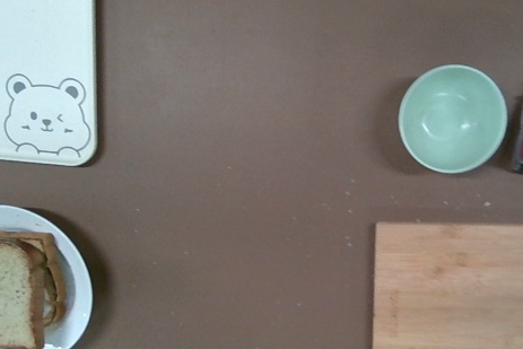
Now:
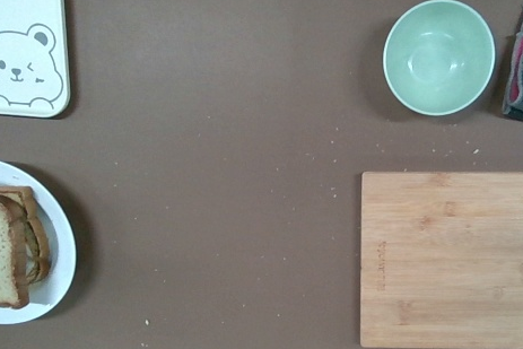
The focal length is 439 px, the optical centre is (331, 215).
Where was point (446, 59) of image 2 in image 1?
[459, 118]
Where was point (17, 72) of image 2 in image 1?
[47, 123]
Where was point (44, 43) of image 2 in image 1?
[75, 96]
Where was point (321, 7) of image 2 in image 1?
[339, 67]
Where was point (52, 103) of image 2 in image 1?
[79, 152]
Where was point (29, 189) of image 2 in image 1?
[51, 235]
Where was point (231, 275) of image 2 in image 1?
[246, 319]
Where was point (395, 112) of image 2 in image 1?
[410, 166]
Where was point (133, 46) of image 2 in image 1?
[159, 100]
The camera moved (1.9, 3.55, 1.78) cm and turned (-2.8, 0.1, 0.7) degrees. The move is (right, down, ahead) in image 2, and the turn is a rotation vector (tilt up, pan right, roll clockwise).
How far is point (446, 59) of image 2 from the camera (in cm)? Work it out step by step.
Match in image 1: (459, 118)
Lens distortion: small
Without the rotation = (459, 118) rotated by (2.8, -0.1, -0.7) degrees = (458, 94)
Disparity in y = 94 − 59 = 35 px
Pixels from centre = 94 − 215 = -121 px
Depth = (focal length × move down − pixels from centre × move ahead) ÷ disparity = (439 × 3.55 − (-121) × 1.78) ÷ 35 = (1558.45 − (-215.38)) ÷ 35 = 1773.83 ÷ 35 = 50.7 cm
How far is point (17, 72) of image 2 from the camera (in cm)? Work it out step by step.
Match in image 1: (47, 123)
Lens distortion: small
Without the rotation = (47, 123) rotated by (2.8, -0.1, -0.7) degrees = (41, 104)
Disparity in y = 104 − 72 = 32 px
Pixels from centre = 104 − 215 = -111 px
Depth = (focal length × move down − pixels from centre × move ahead) ÷ disparity = (439 × 3.55 − (-111) × 1.78) ÷ 32 = (1558.45 − (-197.58)) ÷ 32 = 1756.03 ÷ 32 = 54.9 cm
